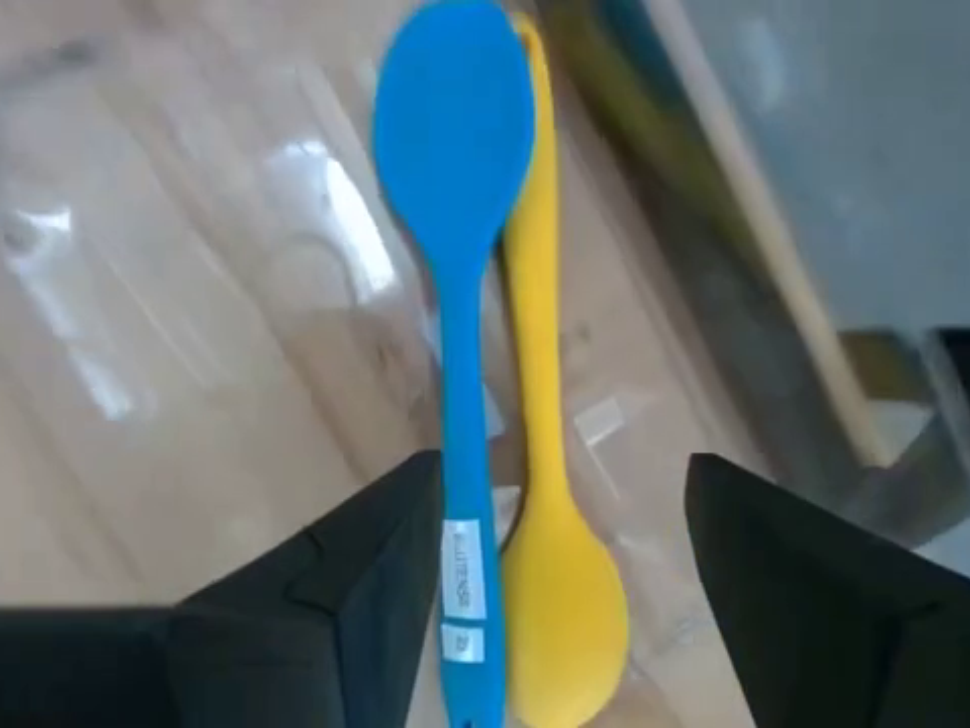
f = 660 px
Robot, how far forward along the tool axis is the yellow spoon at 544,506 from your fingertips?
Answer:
Approximately 6.4 cm.
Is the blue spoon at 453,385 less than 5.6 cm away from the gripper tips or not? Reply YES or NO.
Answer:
NO
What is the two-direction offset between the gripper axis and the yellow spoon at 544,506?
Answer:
Left by 0.1 cm, down by 4.5 cm.
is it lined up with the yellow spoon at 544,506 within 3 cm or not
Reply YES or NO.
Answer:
NO
